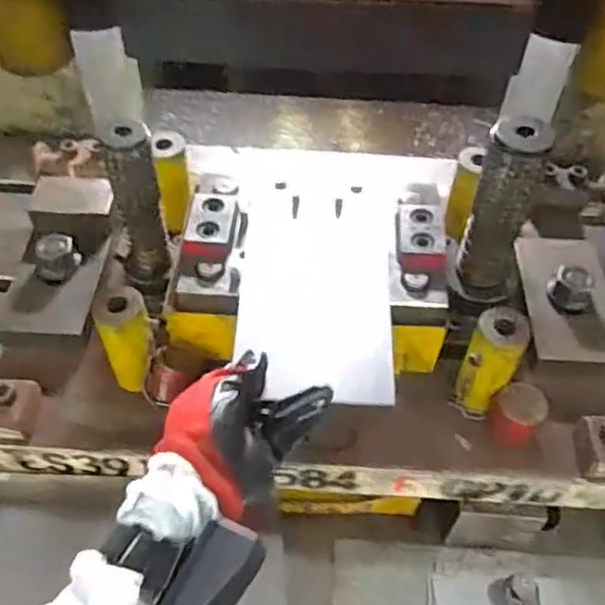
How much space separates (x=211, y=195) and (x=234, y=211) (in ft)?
0.122

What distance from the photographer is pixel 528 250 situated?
25.65 inches

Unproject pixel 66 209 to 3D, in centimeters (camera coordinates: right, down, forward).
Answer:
(-22.9, -8.7, 64.6)

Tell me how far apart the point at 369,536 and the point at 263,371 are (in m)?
0.242

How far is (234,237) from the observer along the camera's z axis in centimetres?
58.0

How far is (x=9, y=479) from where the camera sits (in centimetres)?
56.3

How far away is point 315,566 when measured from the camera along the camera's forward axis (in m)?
0.601

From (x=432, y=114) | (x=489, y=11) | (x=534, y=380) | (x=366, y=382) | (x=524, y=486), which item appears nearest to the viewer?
(x=489, y=11)

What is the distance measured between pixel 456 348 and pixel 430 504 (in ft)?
0.524

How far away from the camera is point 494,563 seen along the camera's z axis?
1.980ft

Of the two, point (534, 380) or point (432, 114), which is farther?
point (432, 114)

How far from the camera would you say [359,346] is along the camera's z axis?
0.511 meters

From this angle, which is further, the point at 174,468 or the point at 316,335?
the point at 316,335

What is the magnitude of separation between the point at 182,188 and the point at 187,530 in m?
0.392

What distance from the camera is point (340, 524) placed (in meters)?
0.620

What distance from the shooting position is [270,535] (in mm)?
601

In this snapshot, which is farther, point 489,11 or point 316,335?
point 316,335

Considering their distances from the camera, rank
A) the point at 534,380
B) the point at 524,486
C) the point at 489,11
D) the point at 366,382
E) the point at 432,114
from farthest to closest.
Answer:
1. the point at 432,114
2. the point at 534,380
3. the point at 524,486
4. the point at 366,382
5. the point at 489,11

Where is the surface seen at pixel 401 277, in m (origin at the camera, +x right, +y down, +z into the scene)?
(0.082, -0.019, 0.554)

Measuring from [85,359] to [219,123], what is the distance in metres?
0.903

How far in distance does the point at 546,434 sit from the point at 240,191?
1.156 feet

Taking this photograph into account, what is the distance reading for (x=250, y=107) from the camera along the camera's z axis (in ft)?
4.666

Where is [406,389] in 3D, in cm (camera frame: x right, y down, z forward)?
(9.3, 8.0, 58.9)
